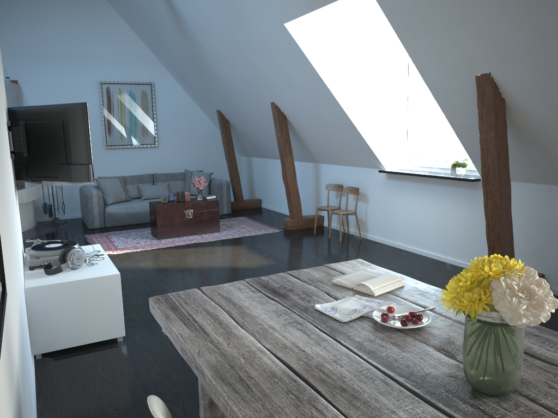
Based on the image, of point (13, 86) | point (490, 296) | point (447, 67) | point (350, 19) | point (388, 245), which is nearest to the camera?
point (490, 296)

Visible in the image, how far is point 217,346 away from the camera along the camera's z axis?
5.21 ft

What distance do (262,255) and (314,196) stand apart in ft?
6.96

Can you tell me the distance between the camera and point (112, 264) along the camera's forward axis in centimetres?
366

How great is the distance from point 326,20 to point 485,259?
4.32 meters

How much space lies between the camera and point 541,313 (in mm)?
1121

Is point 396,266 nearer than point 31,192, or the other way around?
point 396,266

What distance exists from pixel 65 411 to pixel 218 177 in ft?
24.4

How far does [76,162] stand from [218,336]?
8.53ft

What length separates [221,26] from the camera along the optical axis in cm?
618

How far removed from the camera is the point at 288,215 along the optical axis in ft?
27.5

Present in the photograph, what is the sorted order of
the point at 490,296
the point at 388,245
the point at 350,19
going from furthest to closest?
the point at 388,245 > the point at 350,19 > the point at 490,296

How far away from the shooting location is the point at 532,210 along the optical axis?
14.2 feet

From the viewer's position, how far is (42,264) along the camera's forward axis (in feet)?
11.8

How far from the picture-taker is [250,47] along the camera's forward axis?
19.8 feet

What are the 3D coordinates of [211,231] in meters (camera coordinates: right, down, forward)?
(-0.99, 0.32, 7.10)

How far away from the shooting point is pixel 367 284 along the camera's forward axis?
6.75 ft

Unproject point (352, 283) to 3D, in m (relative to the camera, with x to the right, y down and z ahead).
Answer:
(0.32, 0.33, 2.14)

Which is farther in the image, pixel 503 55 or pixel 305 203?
pixel 305 203

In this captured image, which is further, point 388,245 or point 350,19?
point 388,245

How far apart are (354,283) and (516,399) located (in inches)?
37.6

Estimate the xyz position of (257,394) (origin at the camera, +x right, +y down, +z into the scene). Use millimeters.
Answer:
(-58, 499, 1297)

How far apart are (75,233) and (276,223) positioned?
3.09 m
